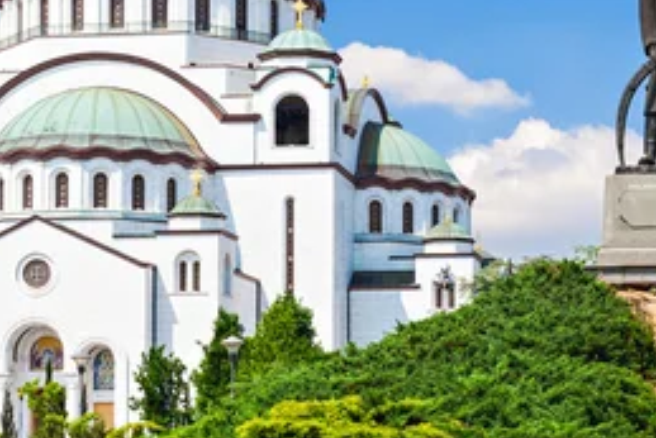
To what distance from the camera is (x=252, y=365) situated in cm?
5196

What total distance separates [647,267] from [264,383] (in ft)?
15.7

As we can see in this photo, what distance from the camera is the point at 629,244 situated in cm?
2109

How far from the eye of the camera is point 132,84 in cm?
6725

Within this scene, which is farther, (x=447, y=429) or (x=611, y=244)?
(x=611, y=244)

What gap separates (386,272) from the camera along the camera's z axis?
68.7 m

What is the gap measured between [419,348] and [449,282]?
47041mm

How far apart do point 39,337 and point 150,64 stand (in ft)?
34.8

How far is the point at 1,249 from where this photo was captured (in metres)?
61.9

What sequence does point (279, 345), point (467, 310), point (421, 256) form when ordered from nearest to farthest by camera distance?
point (467, 310)
point (279, 345)
point (421, 256)

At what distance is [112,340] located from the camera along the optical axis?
6088 centimetres

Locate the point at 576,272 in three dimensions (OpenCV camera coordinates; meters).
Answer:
(2.60, 0.56, 20.49)

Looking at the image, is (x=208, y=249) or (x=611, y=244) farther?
(x=208, y=249)

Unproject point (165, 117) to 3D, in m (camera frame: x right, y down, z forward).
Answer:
(-5.47, -3.42, 66.04)

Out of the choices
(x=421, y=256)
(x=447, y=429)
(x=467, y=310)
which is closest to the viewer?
(x=447, y=429)

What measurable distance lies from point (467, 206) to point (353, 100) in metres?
5.92

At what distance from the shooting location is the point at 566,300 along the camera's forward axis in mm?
19623

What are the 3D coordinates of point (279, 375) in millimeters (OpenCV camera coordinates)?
(-461, 1504, 18692)

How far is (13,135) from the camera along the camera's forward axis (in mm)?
64531

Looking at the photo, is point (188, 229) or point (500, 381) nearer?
point (500, 381)

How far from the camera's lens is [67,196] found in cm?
6317

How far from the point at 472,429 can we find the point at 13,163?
4969 centimetres

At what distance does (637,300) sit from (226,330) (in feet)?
121
